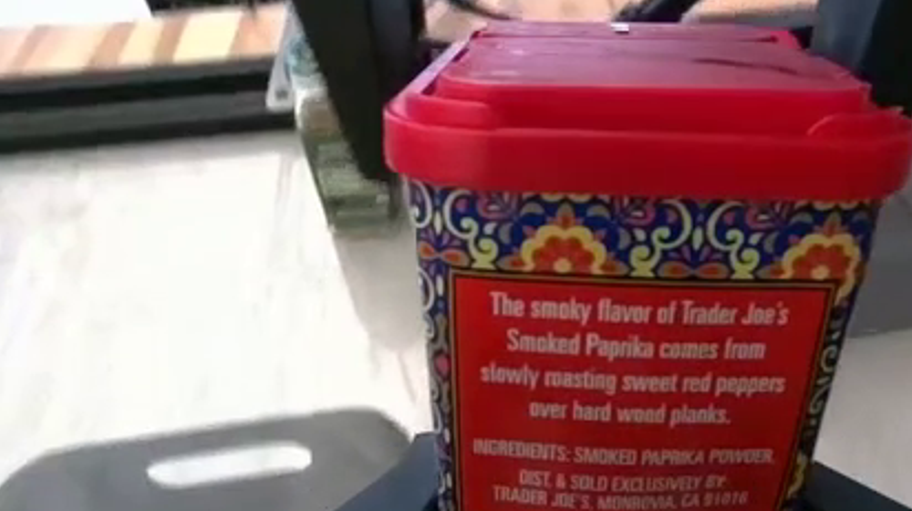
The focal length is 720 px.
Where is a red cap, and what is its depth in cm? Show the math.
Position in the image: (634, 109)
Edges: (390, 104), (904, 115)
Size in pixels = √((904 - 390)² + (115 - 104)²) = 514 px
Actual size ≈ 4.1 cm
Depth = focal length × actual size / size in pixels = 720 × 4.1 / 514 = 5.7 cm
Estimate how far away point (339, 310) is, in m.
0.393
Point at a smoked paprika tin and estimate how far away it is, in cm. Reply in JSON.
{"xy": [651, 167], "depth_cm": 5.6}
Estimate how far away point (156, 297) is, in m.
0.404
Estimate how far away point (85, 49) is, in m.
0.557
